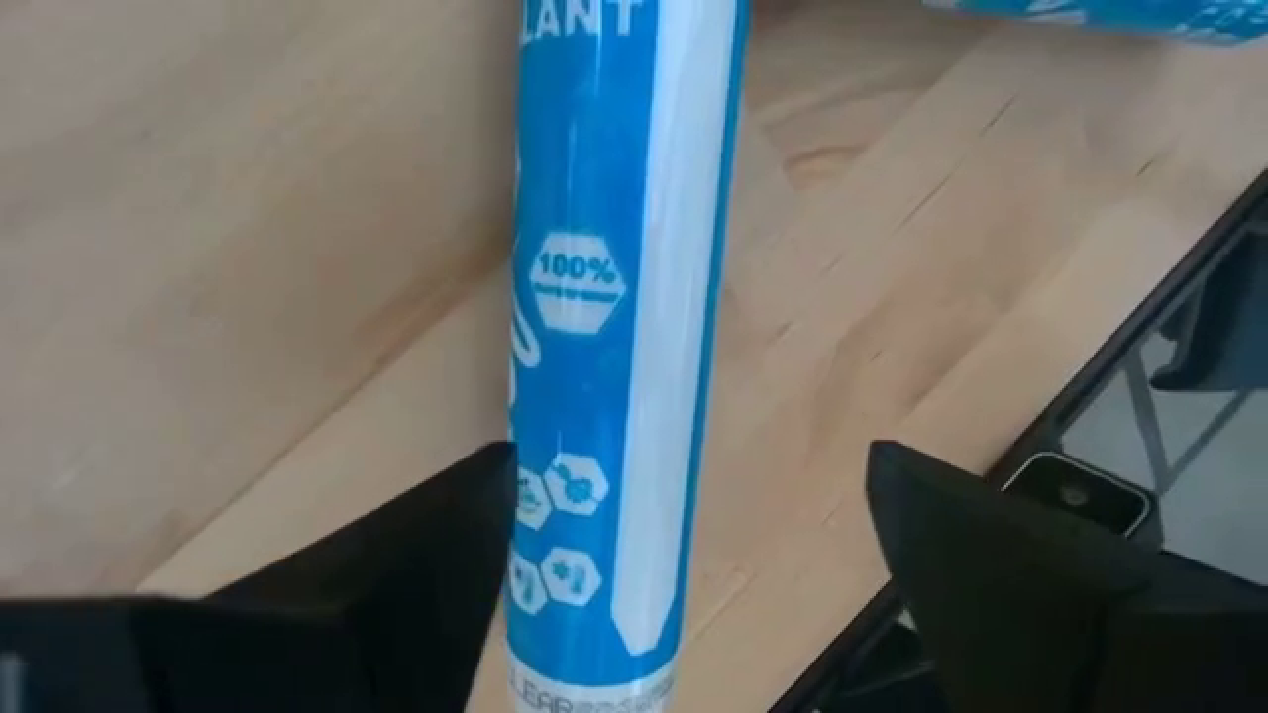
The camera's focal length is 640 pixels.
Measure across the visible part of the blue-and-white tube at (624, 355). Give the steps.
Actual size ≈ 4.2 cm
Edge pixels: (515, 352), (711, 358)
Size in pixels = √((711 - 515)² + (358 - 352)²) = 196 px
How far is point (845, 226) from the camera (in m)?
0.199
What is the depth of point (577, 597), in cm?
14.2
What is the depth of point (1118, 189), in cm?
24.8
